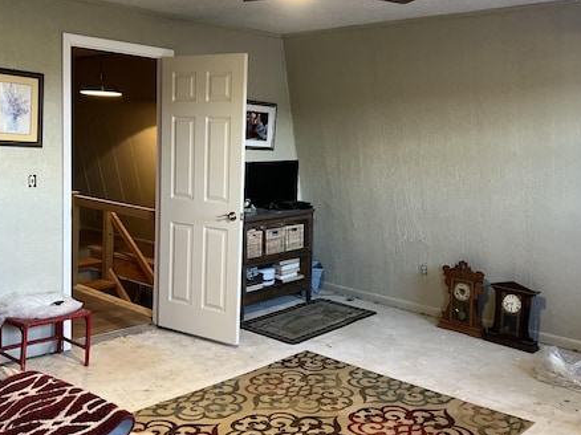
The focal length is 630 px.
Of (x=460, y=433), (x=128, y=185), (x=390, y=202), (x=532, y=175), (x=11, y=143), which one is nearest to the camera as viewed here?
(x=460, y=433)

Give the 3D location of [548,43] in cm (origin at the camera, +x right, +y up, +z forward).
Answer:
(181, 123, 443)

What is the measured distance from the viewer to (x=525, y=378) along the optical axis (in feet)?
13.4

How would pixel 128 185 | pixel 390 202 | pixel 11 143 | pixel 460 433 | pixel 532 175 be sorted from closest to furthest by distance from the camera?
pixel 460 433 < pixel 11 143 < pixel 532 175 < pixel 390 202 < pixel 128 185

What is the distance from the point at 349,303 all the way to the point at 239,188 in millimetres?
1931

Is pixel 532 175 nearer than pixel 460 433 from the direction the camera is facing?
No

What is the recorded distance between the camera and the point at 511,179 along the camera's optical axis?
4.84 metres

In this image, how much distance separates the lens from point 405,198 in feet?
18.1

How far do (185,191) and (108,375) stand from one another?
4.89 feet

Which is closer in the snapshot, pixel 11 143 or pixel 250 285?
pixel 11 143

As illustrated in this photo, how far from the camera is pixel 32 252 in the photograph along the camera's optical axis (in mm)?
4190

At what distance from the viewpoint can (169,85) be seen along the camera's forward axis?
4736mm

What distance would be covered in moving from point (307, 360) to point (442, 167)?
2.02m

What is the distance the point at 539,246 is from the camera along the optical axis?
4.77 meters

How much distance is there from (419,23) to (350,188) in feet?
5.41

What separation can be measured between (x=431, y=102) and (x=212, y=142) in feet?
6.16

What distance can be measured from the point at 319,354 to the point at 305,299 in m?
1.41

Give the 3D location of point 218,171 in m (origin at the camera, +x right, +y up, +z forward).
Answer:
(-0.53, 0.33, 4.54)

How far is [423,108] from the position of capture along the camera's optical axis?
523cm

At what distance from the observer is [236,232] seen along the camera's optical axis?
14.7 ft

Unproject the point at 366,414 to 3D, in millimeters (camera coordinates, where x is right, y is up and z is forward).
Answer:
(420, -1087, 3490)

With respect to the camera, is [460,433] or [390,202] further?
[390,202]

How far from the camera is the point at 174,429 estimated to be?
10.6ft
